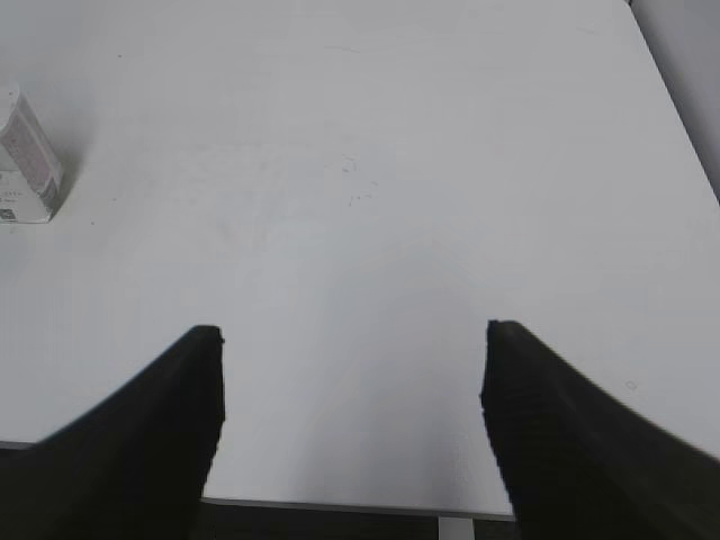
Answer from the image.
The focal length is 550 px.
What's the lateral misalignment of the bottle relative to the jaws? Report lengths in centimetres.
22.9 cm to the left.

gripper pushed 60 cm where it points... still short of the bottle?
No.

